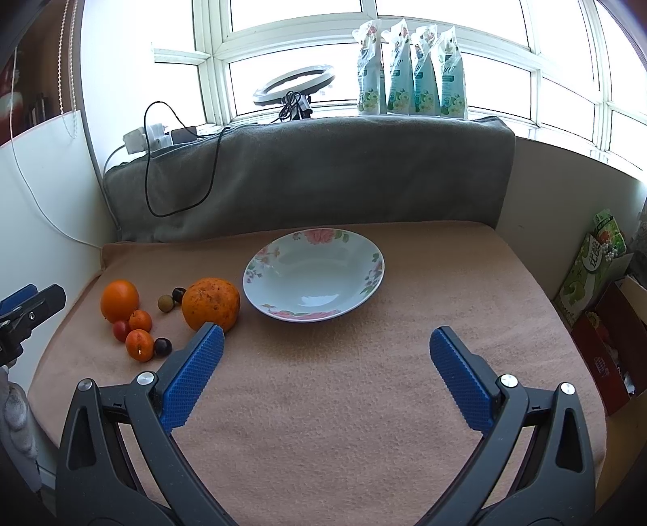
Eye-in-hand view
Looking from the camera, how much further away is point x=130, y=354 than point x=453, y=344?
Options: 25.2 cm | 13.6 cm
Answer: 13.6 cm
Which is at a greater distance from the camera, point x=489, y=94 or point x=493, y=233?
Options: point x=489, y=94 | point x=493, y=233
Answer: point x=489, y=94
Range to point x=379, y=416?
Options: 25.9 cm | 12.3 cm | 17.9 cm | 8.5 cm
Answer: 17.9 cm
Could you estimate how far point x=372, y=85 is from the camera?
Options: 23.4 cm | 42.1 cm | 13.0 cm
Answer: 42.1 cm
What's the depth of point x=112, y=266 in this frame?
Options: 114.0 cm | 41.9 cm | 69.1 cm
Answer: 41.9 cm
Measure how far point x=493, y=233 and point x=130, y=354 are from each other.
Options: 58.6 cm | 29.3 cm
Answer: 58.6 cm
